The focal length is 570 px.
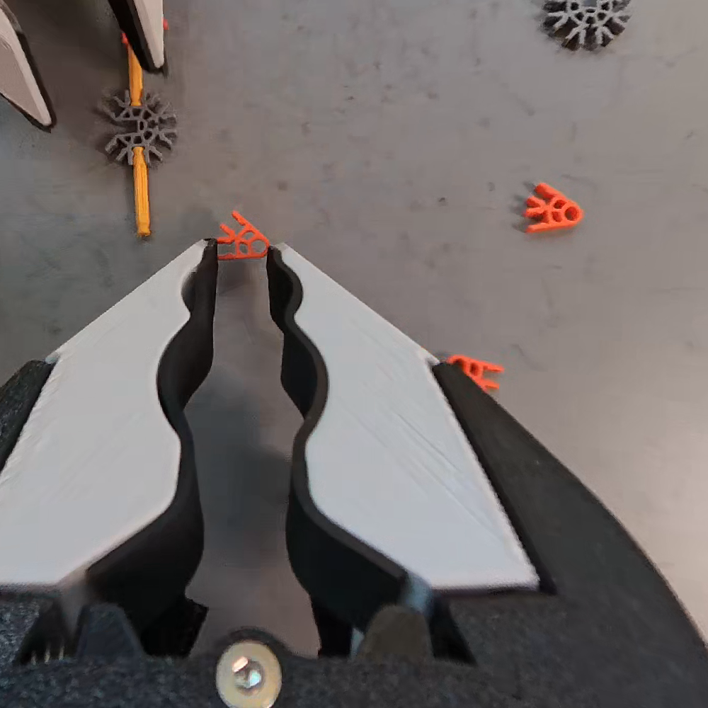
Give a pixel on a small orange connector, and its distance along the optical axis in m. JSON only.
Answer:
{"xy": [243, 242], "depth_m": 0.158}

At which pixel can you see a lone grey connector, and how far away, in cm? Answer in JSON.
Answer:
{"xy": [587, 14], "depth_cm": 17.0}

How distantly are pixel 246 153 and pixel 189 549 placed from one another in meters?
0.121

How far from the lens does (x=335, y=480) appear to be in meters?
0.078

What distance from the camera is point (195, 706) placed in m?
0.050

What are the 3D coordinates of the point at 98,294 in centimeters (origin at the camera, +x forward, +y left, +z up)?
(15.2, 7.5, 1.7)

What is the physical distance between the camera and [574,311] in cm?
16.9

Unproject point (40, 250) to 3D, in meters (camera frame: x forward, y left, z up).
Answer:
(0.150, 0.092, 0.030)

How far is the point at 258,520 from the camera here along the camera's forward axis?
0.156 m

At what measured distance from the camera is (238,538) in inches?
6.10

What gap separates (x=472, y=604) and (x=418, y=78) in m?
0.146

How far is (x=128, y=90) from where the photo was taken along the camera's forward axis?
155 millimetres

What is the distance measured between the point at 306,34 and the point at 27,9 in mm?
87

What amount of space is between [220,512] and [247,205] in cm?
8.6

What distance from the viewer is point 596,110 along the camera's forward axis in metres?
0.173

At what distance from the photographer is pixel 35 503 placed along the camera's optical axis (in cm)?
6.7
